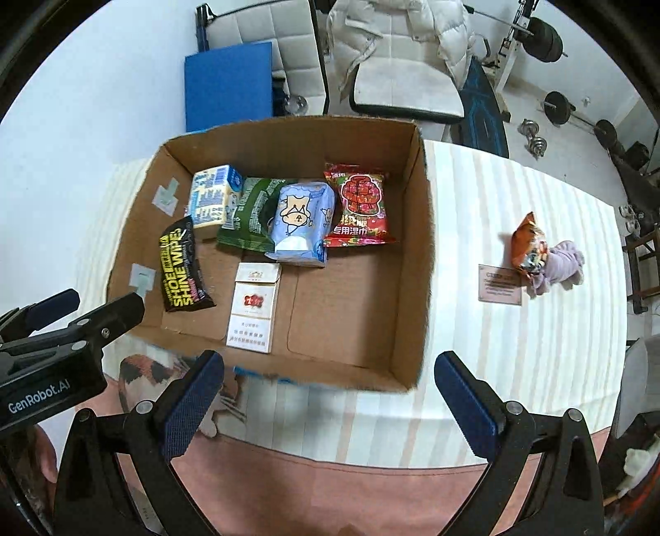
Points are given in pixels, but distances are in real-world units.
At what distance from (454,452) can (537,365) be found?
0.521 feet

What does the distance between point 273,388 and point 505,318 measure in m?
0.297

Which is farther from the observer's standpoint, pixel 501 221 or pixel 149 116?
pixel 149 116

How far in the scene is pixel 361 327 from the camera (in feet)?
0.887

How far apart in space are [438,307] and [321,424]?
192 mm

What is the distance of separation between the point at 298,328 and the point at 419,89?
3.049ft

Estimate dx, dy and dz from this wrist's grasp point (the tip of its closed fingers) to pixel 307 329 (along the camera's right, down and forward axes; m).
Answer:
(-0.023, 0.020, 0.148)

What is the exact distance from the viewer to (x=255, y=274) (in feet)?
0.942

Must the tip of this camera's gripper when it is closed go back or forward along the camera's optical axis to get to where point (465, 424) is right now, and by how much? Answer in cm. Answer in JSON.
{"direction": "back", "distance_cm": 5.6}

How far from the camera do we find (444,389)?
0.309 feet

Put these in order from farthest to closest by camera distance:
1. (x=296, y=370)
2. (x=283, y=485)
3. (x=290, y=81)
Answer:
(x=290, y=81)
(x=283, y=485)
(x=296, y=370)

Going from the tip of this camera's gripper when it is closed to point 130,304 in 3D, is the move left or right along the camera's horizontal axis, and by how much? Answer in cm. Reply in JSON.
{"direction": "left", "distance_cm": 10.3}

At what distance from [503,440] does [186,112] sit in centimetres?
91.1

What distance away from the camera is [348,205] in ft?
0.857

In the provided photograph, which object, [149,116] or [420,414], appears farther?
[149,116]

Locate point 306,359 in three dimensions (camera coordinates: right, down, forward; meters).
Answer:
(-0.023, 0.090, 0.272)

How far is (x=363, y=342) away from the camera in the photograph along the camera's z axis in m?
0.267

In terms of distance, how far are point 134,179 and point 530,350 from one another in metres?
0.742

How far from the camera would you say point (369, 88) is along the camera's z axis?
2.349ft

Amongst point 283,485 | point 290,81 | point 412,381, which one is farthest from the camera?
point 290,81

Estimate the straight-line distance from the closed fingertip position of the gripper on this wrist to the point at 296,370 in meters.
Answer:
0.087

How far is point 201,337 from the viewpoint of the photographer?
11.19 inches

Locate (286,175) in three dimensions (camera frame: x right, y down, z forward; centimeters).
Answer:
(-5.5, -13.6, 31.6)

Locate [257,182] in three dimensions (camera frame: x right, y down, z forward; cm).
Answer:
(-8.4, -11.5, 28.4)

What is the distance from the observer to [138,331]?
0.227 meters

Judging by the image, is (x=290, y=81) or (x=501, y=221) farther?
(x=290, y=81)

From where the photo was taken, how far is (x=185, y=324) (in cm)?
29.4
